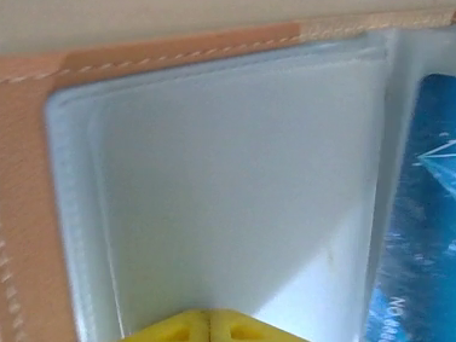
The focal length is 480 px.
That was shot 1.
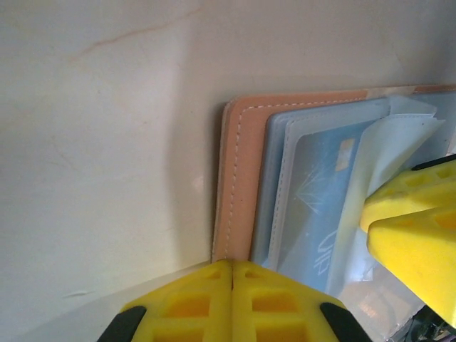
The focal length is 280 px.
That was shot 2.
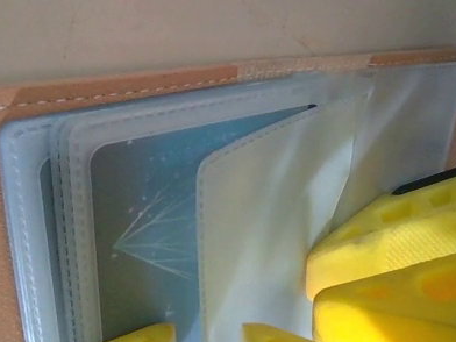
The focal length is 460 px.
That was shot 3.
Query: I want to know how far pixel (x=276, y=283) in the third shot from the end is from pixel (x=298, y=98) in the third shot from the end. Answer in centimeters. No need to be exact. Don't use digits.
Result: four centimetres
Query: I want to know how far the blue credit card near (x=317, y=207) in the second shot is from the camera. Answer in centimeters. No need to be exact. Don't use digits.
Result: ten centimetres
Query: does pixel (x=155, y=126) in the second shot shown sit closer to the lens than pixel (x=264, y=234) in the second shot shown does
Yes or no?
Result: yes
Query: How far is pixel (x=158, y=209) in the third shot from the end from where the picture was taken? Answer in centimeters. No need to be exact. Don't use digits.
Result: eight centimetres
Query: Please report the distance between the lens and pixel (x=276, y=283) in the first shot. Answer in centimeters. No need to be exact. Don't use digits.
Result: ten centimetres
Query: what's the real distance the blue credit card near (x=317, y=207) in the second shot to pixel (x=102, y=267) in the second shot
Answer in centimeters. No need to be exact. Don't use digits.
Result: seven centimetres
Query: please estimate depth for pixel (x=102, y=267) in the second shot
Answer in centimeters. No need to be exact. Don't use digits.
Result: seven centimetres
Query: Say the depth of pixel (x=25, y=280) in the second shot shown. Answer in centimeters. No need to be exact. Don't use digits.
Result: six centimetres
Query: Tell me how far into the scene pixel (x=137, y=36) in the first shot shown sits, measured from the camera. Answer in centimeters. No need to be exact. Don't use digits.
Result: seven centimetres
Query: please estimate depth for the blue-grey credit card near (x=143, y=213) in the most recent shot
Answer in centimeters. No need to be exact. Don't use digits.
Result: eight centimetres
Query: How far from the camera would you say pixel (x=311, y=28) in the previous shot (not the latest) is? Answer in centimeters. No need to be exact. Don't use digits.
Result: eight centimetres
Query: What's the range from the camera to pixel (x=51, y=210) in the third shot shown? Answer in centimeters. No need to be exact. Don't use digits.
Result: seven centimetres
